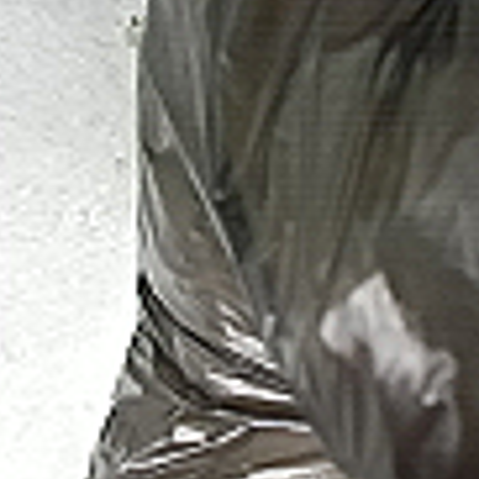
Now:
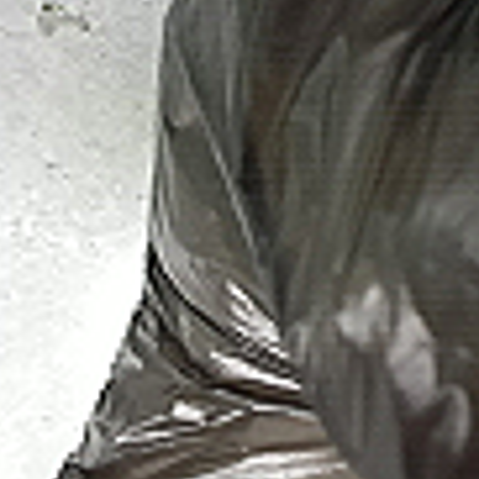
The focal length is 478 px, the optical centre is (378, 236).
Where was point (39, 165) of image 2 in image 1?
[110, 161]
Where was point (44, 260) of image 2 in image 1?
[104, 249]
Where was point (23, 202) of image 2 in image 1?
[92, 194]
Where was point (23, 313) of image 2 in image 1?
[79, 297]
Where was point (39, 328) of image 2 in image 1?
[92, 314]
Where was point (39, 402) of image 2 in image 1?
[83, 385]
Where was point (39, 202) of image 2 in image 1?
[106, 195]
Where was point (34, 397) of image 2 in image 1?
[79, 380]
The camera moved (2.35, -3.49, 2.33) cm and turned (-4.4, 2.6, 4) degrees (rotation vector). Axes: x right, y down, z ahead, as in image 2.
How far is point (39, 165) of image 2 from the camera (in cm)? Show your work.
Match in image 1: (110, 161)
Lens distortion: small
Corrected for the turn = (110, 161) rotated by (4.4, -2.6, -4) degrees = (71, 141)
Disparity in x = 71 - 39 = 32 px
Pixels from centre = 71 - 378 = -307 px
Depth = (focal length * move right - pixels from centre * move ahead) / disparity = (478 * 2.35 - (-307) * 2.33) / 32 = (1123.3 - (-715.31)) / 32 = 1838.61 / 32 = 57.5 cm
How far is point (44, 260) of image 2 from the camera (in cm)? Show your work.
Match in image 1: (104, 249)
Lens distortion: small
Corrected for the turn = (104, 249) rotated by (4.4, -2.6, -4) degrees = (75, 233)
Disparity in x = 75 - 44 = 31 px
Pixels from centre = 75 - 378 = -303 px
Depth = (focal length * move right - pixels from centre * move ahead) / disparity = (478 * 2.35 - (-303) * 2.33) / 31 = (1123.3 - (-705.99)) / 31 = 1829.29 / 31 = 59.0 cm
